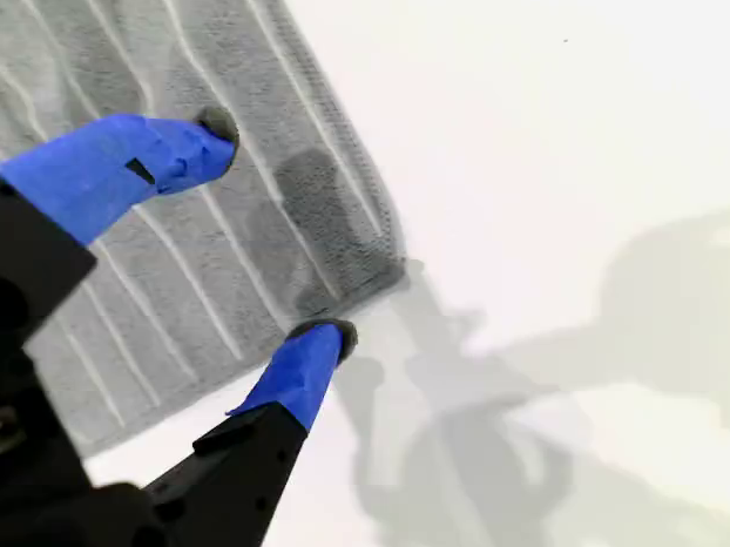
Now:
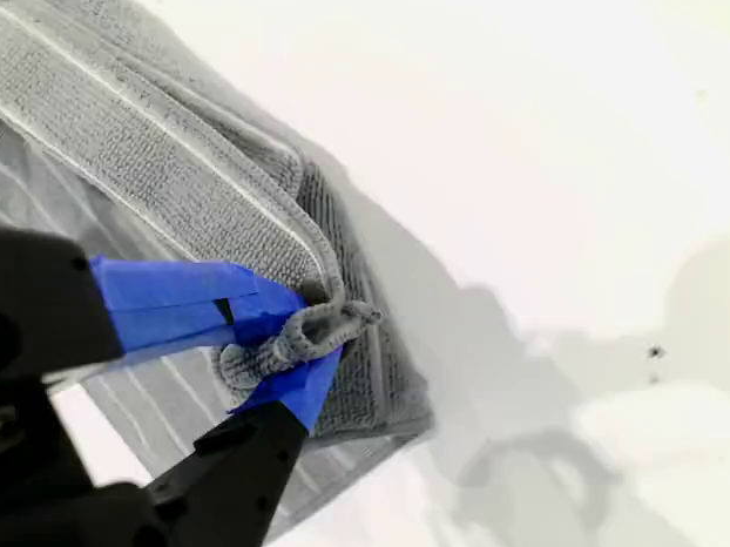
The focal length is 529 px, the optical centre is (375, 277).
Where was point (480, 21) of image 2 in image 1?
out of view
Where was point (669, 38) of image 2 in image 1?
out of view
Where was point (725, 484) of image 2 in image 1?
out of view
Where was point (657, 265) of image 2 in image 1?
out of view
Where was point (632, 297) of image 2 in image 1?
out of view
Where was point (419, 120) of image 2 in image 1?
out of view
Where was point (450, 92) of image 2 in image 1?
out of view
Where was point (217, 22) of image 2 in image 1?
out of view
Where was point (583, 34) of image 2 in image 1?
out of view
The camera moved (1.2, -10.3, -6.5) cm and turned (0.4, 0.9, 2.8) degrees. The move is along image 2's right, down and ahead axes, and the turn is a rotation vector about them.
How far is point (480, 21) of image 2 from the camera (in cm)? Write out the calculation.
Same point in image 1: out of view, so can't triangulate
Estimated depth ≈ 16.6 cm
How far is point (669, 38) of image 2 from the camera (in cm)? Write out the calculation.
Same point in image 1: out of view, so can't triangulate
Estimated depth ≈ 14.7 cm
